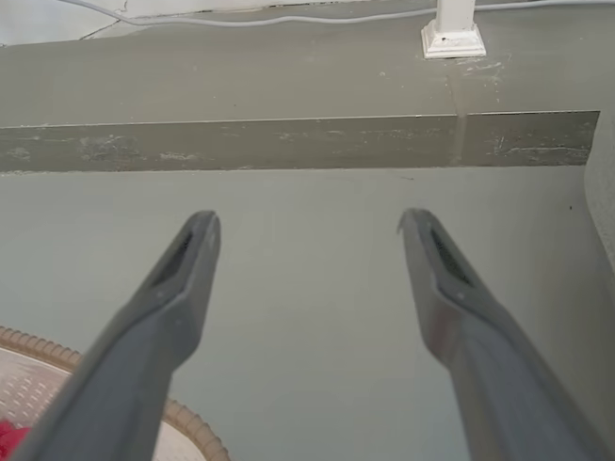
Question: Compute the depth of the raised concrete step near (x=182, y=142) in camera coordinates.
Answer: It's roughly 21.7 in from the lens.

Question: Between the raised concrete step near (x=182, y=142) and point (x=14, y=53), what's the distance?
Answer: It comes to 16.8 in.

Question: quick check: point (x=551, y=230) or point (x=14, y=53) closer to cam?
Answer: Looks like point (x=551, y=230).

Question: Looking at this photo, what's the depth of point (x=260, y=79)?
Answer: I'd estimate 22.6 in.

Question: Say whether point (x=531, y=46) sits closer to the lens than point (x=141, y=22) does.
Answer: Yep

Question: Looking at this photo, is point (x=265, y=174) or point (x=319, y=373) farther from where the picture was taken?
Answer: That would be point (x=265, y=174).

